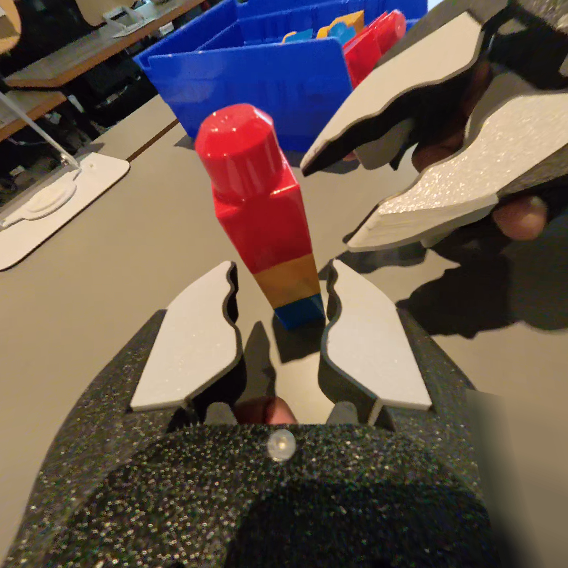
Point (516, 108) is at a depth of 8.8 cm.
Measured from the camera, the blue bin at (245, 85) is 24.9 cm away.
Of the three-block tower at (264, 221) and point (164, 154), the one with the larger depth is point (164, 154).
